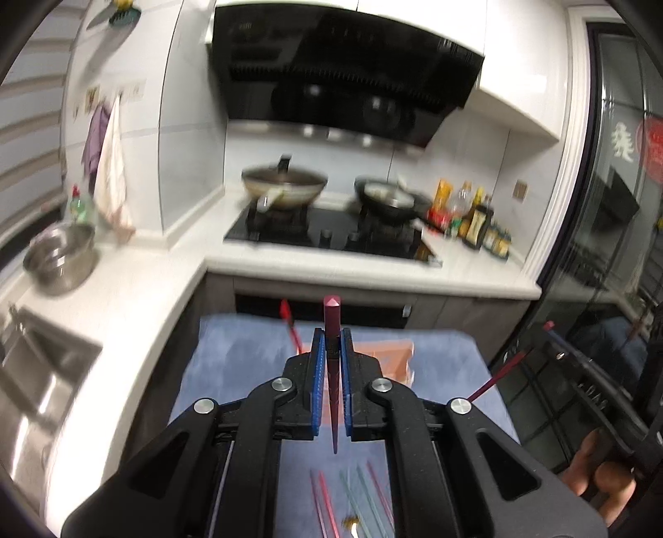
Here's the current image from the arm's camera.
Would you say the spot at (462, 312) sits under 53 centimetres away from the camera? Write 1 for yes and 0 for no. 0
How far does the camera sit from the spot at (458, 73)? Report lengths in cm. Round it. 58 centimetres
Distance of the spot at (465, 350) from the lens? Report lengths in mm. 594 millimetres
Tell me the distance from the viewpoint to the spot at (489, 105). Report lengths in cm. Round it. 76 centimetres
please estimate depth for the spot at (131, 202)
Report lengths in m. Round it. 0.56 metres
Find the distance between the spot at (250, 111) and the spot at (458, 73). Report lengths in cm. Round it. 81 centimetres
